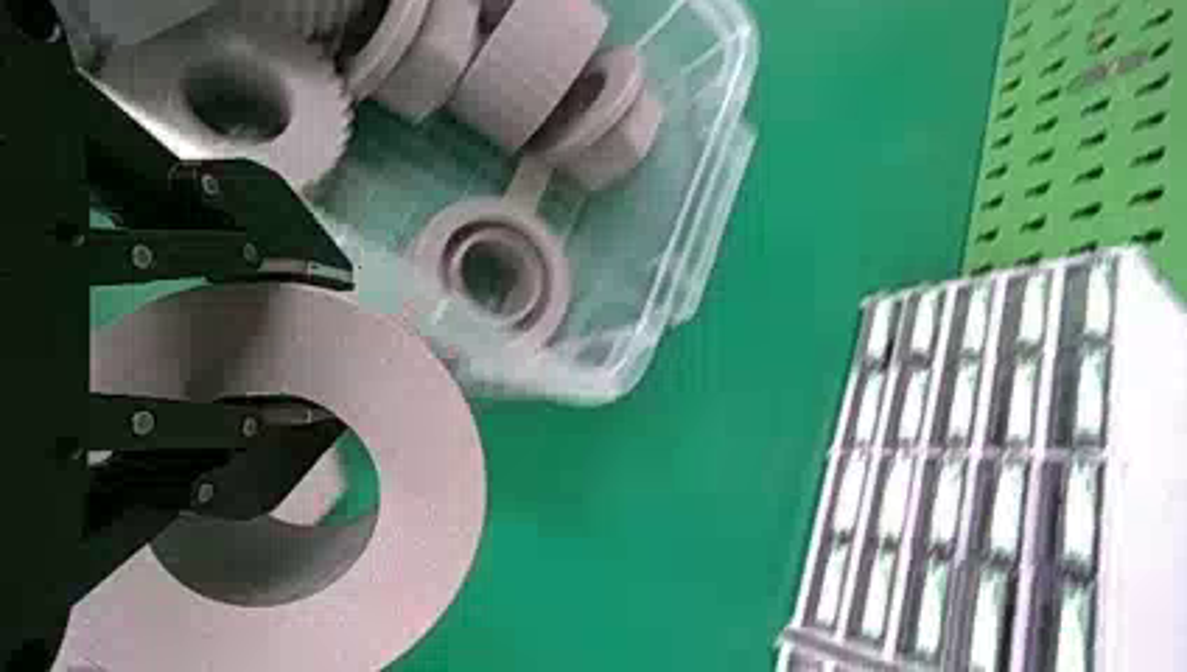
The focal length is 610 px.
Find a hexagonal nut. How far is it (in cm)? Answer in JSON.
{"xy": [412, 91], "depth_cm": 33.7}
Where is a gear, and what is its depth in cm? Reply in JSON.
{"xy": [228, 88], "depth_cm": 31.6}
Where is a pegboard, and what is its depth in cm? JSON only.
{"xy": [1084, 138], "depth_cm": 67.4}
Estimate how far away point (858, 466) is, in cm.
52.8
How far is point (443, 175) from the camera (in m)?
0.406
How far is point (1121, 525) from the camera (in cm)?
36.9
